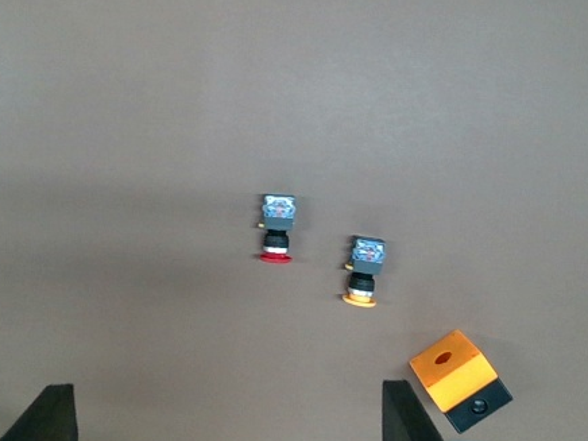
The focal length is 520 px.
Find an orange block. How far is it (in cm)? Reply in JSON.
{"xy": [453, 368], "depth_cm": 56.1}
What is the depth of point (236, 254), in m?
0.620
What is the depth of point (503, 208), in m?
0.607
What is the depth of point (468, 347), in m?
0.578
